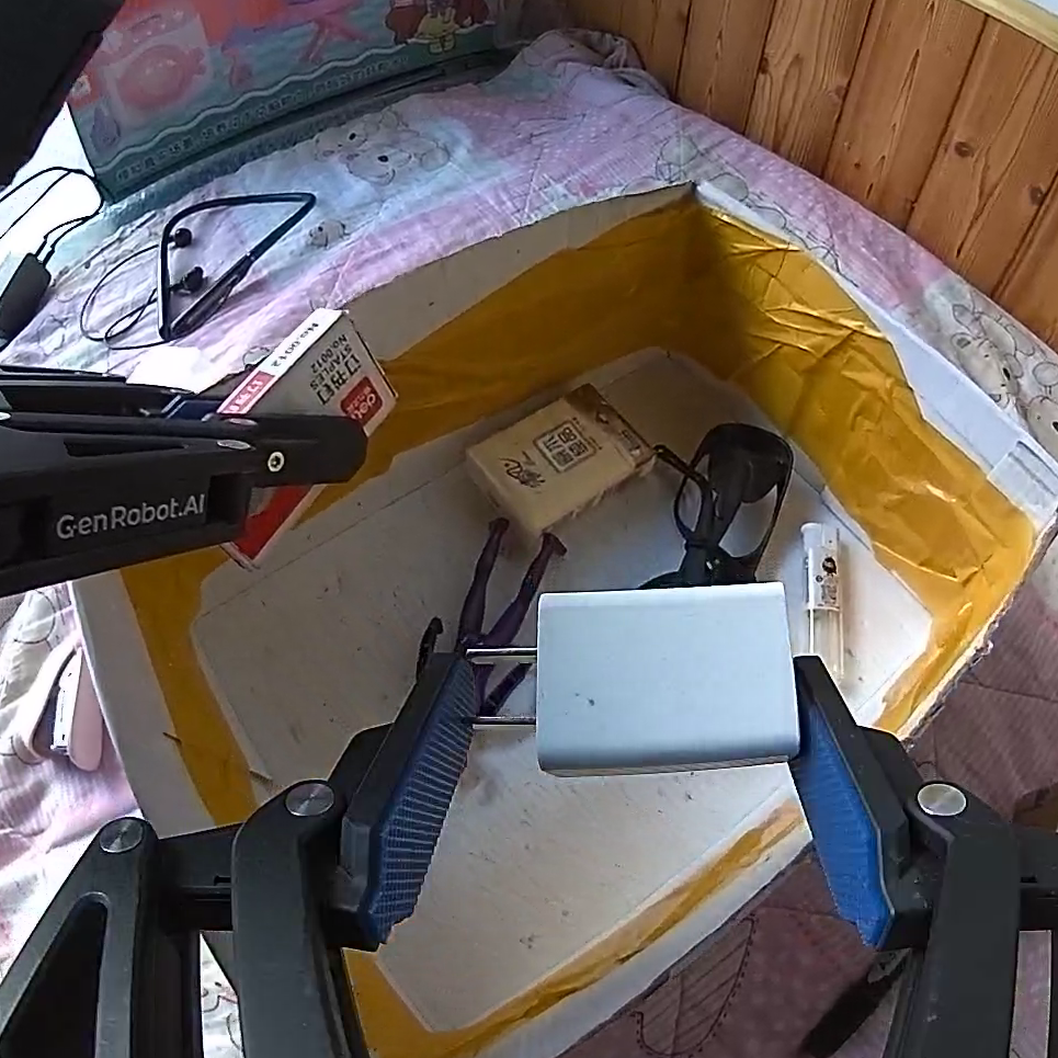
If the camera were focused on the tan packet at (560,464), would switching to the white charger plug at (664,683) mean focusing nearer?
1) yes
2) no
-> 1
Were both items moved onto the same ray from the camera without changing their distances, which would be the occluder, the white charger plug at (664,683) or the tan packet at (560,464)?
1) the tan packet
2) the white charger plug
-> 2
